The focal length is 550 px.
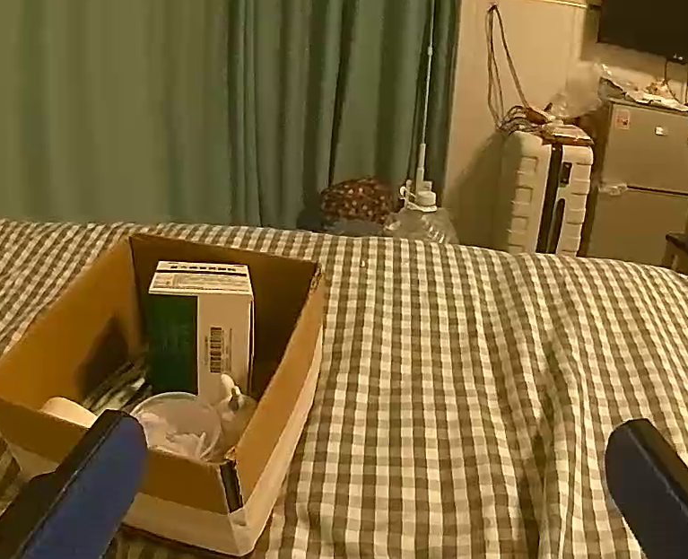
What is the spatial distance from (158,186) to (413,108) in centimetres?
115.1

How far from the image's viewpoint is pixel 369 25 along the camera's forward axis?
215.4 centimetres

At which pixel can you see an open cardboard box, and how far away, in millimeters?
(82, 346), 419 millimeters

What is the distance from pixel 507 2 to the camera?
196.5 centimetres

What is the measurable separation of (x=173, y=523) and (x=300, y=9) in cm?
222.3

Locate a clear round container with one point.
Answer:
[181,419]

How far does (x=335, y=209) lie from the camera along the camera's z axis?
7.534 ft

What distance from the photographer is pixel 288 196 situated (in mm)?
2462

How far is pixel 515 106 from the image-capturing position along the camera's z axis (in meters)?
2.12

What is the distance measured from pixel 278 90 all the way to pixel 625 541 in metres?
2.25

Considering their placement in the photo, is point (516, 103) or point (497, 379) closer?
point (497, 379)

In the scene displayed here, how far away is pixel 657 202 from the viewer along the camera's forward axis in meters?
1.79

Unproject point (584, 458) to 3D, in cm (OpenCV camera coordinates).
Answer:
(17.6, 13.4, 36.9)

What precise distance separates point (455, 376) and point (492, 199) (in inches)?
75.83

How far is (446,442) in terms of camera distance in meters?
0.42

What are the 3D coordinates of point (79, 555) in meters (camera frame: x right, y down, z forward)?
(-0.045, 0.047, 0.078)

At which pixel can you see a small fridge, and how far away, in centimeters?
(643, 181), 176.7 centimeters

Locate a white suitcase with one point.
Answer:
[545, 193]

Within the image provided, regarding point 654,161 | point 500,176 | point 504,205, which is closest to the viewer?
point 654,161

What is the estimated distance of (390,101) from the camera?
2.28 meters

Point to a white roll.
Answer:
(70, 409)

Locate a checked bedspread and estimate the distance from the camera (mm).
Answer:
[514, 373], 472 mm

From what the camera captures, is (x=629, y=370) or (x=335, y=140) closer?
(x=629, y=370)
